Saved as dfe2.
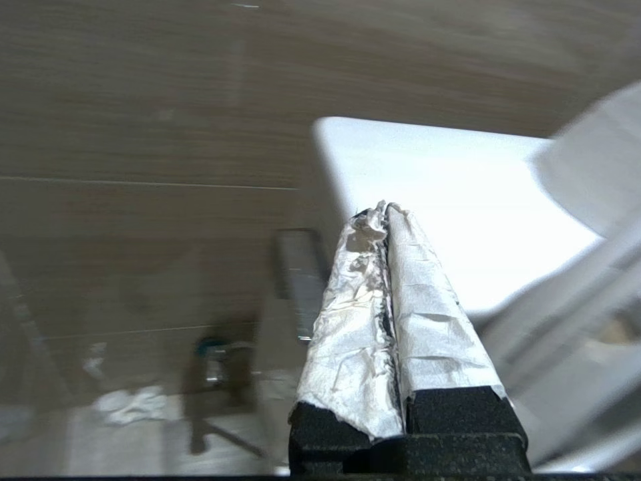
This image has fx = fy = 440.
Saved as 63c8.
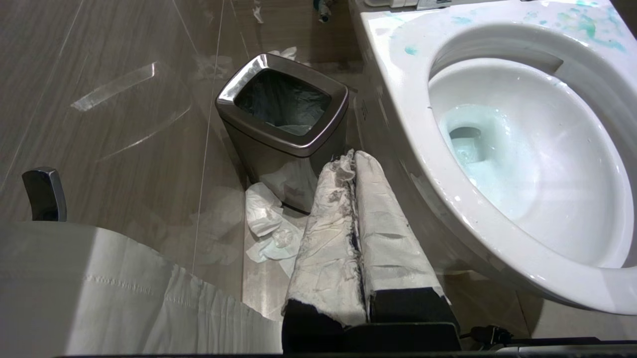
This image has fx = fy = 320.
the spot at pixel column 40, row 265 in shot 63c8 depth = 14 centimetres
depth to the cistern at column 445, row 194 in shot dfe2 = 29 centimetres
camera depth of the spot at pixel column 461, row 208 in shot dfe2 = 28 centimetres
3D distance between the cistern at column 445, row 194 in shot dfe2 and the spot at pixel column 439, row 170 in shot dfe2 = 4 centimetres
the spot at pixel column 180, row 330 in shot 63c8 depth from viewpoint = 21 centimetres
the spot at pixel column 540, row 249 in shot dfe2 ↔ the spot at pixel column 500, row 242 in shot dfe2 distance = 3 centimetres
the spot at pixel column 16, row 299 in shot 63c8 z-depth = 13 centimetres
